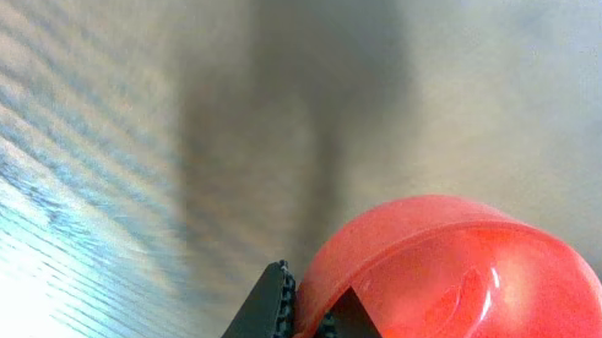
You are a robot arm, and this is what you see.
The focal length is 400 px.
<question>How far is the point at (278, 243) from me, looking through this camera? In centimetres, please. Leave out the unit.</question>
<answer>22</answer>
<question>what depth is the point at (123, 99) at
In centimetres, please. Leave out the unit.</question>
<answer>19</answer>
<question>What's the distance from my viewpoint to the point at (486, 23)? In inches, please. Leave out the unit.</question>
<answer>11</answer>
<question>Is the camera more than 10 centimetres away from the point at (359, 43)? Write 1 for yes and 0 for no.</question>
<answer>1</answer>
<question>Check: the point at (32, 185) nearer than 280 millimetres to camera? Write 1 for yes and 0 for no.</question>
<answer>1</answer>
